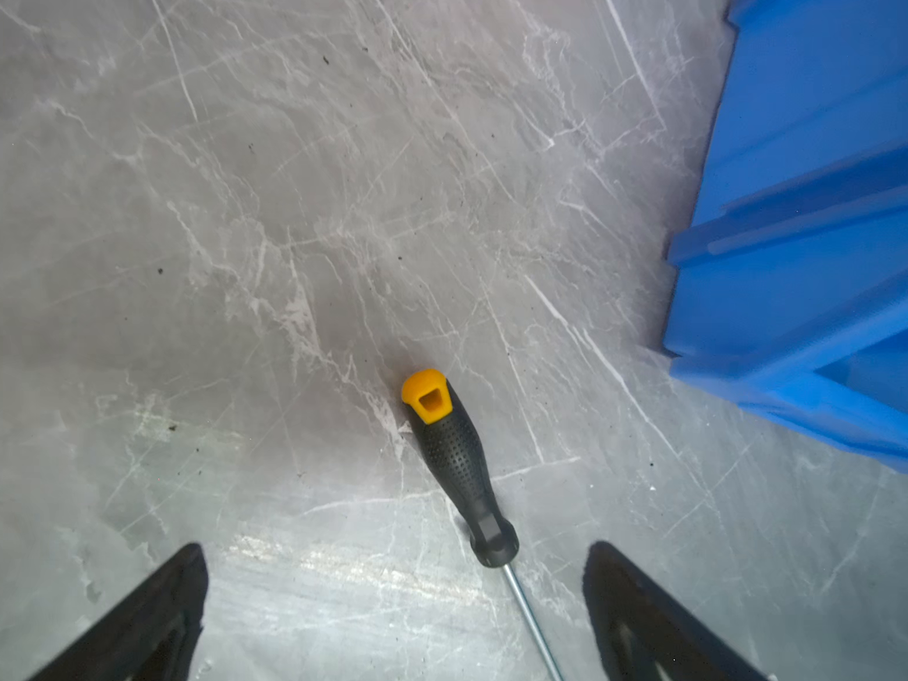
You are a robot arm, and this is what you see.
Horizontally, is the blue bin @ (822, 311) to the left or right of the gripper in the frame? Answer in JSON. Answer: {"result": "right"}
Looking at the picture, would you say the blue bin @ (822, 311) is left or right of the long thin silver shaft @ (511, 578)? Answer in JSON. Answer: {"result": "right"}
If the gripper moved straight forward, would it pass the screwdriver @ (445, 432) at a distance of more than 0.98 cm? Answer in JSON. Answer: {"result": true}
Which vertical direction in the image is the long thin silver shaft @ (511, 578) from the screwdriver @ (445, 432)? Answer up or down. Answer in JSON. Answer: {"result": "down"}
So if the arm pushes the gripper 10 cm forward, do the fingertips end up past the long thin silver shaft @ (511, 578) or not? Answer in JSON. Answer: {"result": true}
To be placed on the blue bin @ (822, 311), does the long thin silver shaft @ (511, 578) have to go down or up in the frame? Answer in JSON. Answer: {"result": "up"}
Does forward motion of 10 cm put the gripper's fingertips on the near side of the point level with the screwdriver @ (445, 432)? Answer in JSON. Answer: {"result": false}
